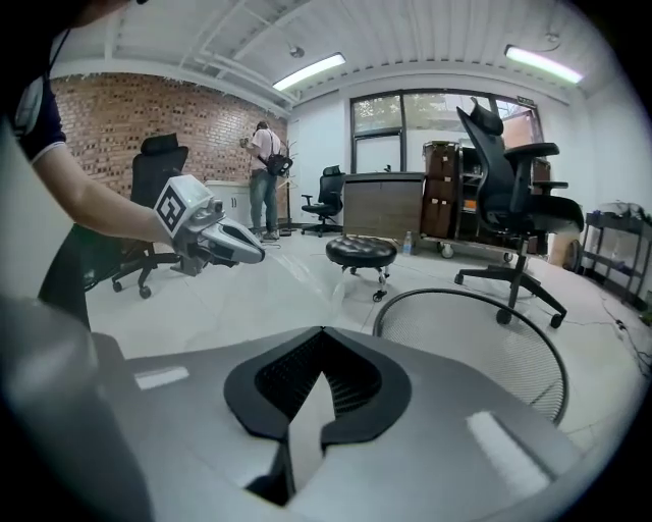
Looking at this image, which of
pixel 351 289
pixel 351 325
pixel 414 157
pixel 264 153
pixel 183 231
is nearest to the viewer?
pixel 183 231

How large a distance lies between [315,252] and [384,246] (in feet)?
2.815

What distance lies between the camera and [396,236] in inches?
54.28

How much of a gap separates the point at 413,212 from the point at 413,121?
2068 mm

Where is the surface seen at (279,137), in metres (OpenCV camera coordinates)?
(-0.944, -2.463, 2.683)

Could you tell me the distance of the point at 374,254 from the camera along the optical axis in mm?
581

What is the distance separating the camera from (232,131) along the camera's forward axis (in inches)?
73.70

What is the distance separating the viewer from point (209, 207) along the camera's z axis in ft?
0.718

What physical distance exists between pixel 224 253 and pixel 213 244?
0.022 m

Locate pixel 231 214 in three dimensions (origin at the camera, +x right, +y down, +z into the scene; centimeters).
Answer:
(-125.0, -54.3, 184.9)

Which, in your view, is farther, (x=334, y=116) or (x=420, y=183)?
(x=334, y=116)

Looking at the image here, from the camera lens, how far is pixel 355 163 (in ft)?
8.484

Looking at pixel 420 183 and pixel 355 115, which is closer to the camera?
pixel 420 183

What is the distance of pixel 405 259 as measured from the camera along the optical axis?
1.212 meters

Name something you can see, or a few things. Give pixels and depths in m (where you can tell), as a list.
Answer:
- person (266, 172): 1.758 m
- wastebasket (489, 342)

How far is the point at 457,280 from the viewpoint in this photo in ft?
2.410

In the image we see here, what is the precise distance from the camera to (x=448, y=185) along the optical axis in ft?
3.438

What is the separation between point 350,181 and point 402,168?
138.8cm
